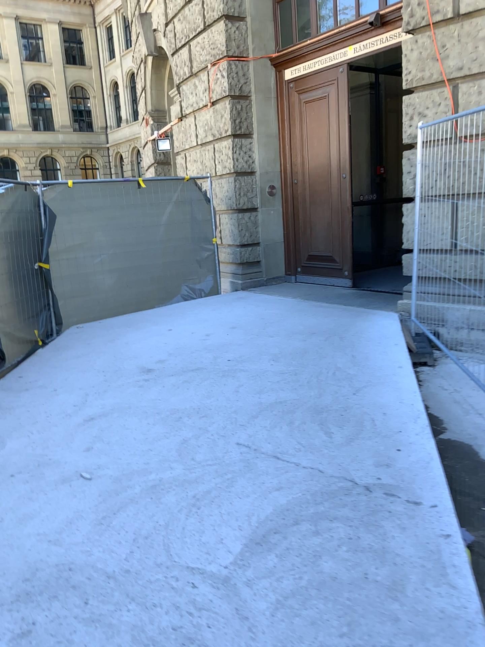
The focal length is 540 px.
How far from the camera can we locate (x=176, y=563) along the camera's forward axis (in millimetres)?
2234

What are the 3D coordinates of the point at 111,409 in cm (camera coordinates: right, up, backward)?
(-94, -63, -386)

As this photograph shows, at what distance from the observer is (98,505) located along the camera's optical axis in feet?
8.82

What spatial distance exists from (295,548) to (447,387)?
8.24 feet

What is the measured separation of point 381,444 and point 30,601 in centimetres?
191

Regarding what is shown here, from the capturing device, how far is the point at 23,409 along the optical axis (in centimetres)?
403

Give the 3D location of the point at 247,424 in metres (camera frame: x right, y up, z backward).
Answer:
(0.03, -0.66, -3.45)

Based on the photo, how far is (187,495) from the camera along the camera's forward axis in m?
2.72

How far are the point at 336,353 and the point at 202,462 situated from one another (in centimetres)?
196

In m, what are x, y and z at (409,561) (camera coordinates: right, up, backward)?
(0.66, -0.96, -2.16)

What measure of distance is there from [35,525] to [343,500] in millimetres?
1471

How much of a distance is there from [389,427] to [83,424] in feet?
6.55

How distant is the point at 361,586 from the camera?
6.70 ft

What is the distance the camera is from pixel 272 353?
478 cm

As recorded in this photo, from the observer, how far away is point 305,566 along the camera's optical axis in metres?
2.17

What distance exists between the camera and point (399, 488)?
2641 millimetres

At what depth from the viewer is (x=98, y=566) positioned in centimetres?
225

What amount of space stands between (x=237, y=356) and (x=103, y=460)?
6.23 feet
